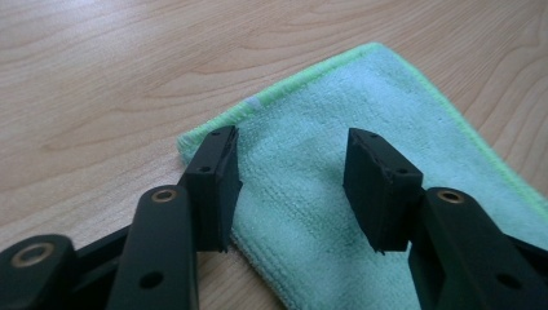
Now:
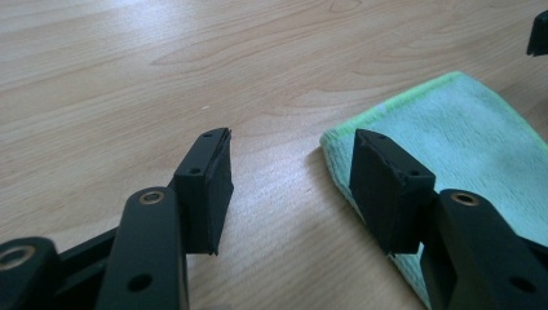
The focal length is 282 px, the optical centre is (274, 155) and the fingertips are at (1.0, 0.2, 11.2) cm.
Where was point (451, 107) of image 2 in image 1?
[354, 91]
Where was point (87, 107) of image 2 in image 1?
out of view
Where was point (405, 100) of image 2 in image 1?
[292, 86]
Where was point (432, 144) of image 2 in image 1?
[329, 137]
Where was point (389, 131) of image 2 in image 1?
[271, 126]
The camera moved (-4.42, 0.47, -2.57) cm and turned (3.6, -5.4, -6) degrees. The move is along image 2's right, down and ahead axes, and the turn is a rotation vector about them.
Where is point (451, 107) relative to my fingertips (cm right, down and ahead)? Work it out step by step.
Same point in image 1: (354, 91)
Lens distortion: small
Without the rotation = (354, 91) rotated by (-3.6, 5.4, 6) degrees = (388, 118)
Parallax in x = 388 - 451 = -63 px
Pixels from centre = 388 - 274 = 114 px
Depth = (focal length * move right - pixels from centre * move ahead) / parallax = (282 * (-4.42) - 114 * (-2.57)) / (-63) = (-1246.44 - (-292.98)) / (-63) = -953.46 / (-63) = 15.1 cm
Right of the camera: about 9.6 cm
Down from the camera: about -2.6 cm
Offset = (right, down, depth) - fingertips = (9.6, -2.6, 15.1) - (1.0, 0.2, 11.2) = (8.6, -2.8, 3.9) cm
Between the fingers? no
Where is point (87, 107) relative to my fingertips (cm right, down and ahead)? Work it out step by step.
Same point in image 1: out of view, so can't triangulate
Depth: about 12.8 cm
Right of the camera = (x - centre x) * depth / focal length = (87 - 274) * 12.8 / 282 = -8.5 cm
Down from the camera = (y - centre y) * depth / focal length = (107 - 155) * 12.8 / 282 = -2.2 cm
Offset = (right, down, depth) - fingertips = (-8.5, -2.2, 12.8) - (1.0, 0.2, 11.2) = (-9.5, -2.4, 1.6) cm
Between the fingers? no
